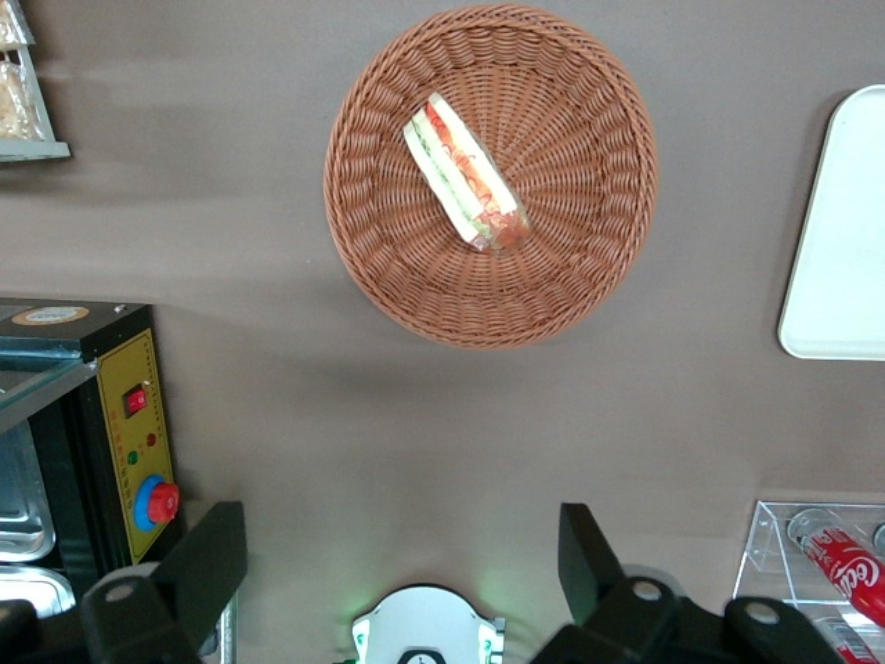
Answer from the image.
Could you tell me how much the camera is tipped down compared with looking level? 71 degrees
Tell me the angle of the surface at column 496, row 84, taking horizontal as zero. 1 degree
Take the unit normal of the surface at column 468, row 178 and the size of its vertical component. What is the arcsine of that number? 47 degrees
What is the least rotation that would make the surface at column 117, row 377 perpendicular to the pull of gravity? 87 degrees
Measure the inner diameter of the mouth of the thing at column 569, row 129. 27.4 cm
